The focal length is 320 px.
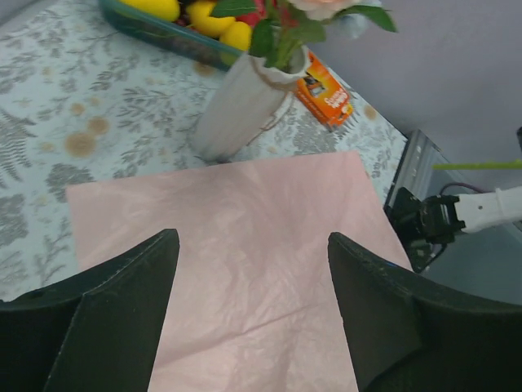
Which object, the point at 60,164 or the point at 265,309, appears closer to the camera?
the point at 60,164

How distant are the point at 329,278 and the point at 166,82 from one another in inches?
17.79

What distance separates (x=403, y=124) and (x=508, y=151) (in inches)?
9.43

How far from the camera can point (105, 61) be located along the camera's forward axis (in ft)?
1.692

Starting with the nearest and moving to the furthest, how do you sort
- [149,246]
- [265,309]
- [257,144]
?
1. [149,246]
2. [265,309]
3. [257,144]

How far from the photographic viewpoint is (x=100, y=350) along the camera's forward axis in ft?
0.252

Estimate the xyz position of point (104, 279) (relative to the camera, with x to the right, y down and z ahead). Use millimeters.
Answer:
(-41, 22, 86)

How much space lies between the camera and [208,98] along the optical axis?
1.903ft

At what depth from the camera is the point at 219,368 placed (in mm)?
459

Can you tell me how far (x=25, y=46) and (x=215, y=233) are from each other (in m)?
0.396

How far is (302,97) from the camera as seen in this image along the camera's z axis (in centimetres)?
66.7

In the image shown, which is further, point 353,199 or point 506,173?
point 506,173

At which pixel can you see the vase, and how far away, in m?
(240, 110), 0.409 m

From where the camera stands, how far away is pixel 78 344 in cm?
6.7

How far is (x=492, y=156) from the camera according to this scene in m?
0.779

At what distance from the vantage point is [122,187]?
470 mm

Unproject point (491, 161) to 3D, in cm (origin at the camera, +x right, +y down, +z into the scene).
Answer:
(59.1, -9.2, 78.8)

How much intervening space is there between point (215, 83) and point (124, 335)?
56.6 cm
